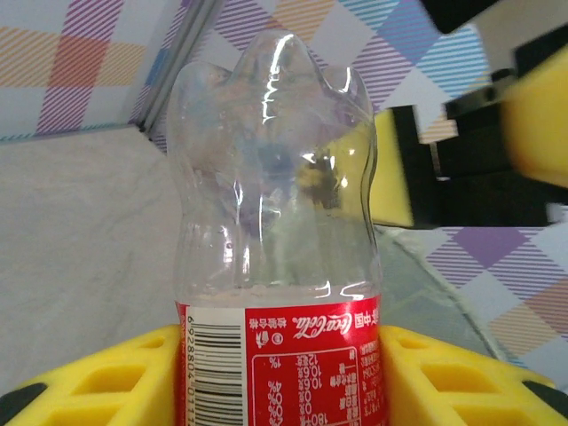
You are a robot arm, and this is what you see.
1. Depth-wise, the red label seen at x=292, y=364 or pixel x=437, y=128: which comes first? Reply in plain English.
The red label seen at x=292, y=364, it seems.
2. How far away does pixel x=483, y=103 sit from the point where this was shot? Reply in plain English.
Maybe 15.6 cm.
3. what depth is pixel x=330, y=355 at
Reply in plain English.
Its depth is about 6.8 cm.
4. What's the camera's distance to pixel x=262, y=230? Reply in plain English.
About 7.5 cm from the camera.
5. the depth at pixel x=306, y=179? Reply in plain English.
7.9 cm or so.
